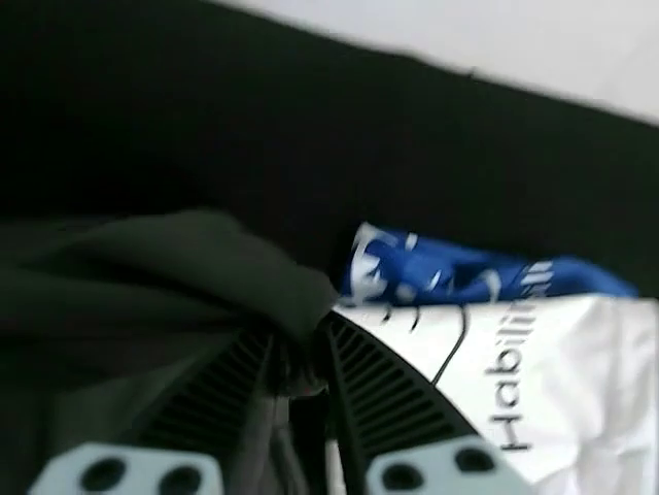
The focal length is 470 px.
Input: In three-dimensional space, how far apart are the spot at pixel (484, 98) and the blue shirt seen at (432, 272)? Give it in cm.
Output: That's roughly 15.2 centimeters.
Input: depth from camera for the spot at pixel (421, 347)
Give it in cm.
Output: I'd say 22.9 centimeters.
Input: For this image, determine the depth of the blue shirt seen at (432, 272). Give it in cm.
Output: Close to 26.7 centimeters.
